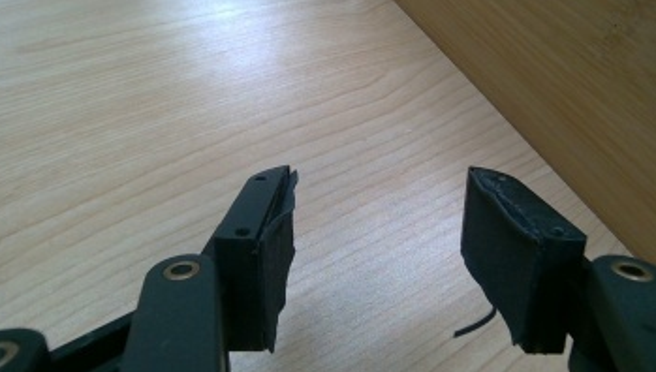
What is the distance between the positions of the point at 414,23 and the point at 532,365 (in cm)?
16.9

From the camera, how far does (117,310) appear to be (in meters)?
0.131

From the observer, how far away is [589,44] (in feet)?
0.418

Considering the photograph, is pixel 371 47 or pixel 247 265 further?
pixel 371 47

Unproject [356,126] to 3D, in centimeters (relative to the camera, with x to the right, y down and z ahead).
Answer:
(1.2, -2.5, 17.3)

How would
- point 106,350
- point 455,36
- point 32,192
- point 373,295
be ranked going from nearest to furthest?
1. point 106,350
2. point 373,295
3. point 32,192
4. point 455,36

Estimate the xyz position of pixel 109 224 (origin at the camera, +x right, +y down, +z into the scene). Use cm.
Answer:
(-7.7, 1.4, 14.8)

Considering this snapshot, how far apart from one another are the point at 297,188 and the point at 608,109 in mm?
110

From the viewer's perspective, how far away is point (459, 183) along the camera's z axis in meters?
0.157

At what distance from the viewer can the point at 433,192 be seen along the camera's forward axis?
15.5cm

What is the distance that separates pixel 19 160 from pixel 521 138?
8.02 inches

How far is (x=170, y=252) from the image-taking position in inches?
5.60

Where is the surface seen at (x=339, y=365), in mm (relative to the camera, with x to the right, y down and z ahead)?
(4, 53, 122)

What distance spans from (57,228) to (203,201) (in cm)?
5.1

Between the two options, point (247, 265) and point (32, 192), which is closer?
point (247, 265)

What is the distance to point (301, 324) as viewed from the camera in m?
0.129

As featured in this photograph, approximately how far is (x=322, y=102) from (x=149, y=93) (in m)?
0.078

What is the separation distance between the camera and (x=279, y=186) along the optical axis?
0.295 feet

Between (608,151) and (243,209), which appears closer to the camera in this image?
(243,209)

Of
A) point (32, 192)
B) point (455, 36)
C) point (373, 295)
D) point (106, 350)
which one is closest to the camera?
point (106, 350)

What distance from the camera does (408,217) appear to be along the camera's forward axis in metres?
0.149

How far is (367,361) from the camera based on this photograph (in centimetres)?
12.3

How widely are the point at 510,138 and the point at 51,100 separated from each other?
0.200 metres
